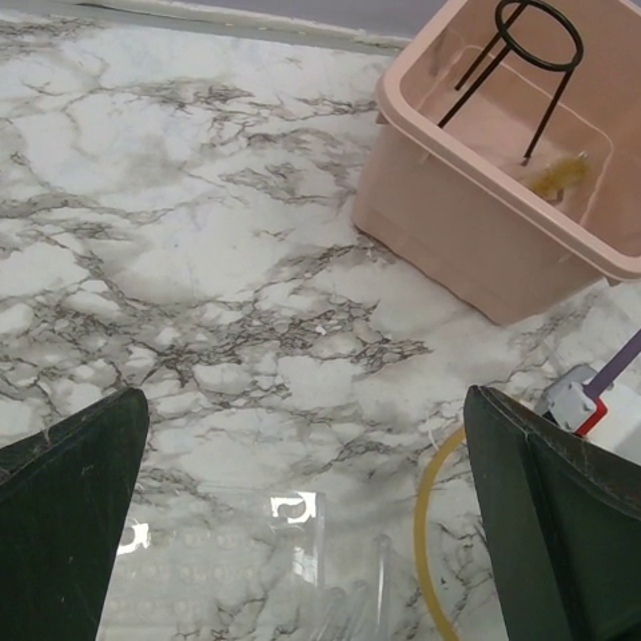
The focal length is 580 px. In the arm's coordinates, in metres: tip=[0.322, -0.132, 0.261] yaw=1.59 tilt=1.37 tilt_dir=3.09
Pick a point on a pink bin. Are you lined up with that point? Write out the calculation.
Pink bin: pixel (513, 250)
Spot straight below the gripper: (204, 534)
Error right in the picture ≈ 0.182 m
Error up in the picture ≈ 0.179 m
Picture right, in the arm's axes = (cos(yaw), sin(yaw)) = (cos(1.59), sin(1.59)) = (-0.019, 1.000)
Picture up, in the arm's axes = (-sin(yaw), cos(yaw)) = (-1.000, -0.019)
Move = error right × picture right + error up × picture up = 0.182 × (-0.019, 1.000) + 0.179 × (-1.000, -0.019) = (-0.182, 0.179) m
Goal = tip + move = (0.322, -0.132) + (-0.182, 0.179) = (0.140, 0.047) m
Length of the move = √((-0.182)² + 0.179²) = 0.255 m
Lined up (within 0.02 m)? 0.255 ≥ 0.02, so no
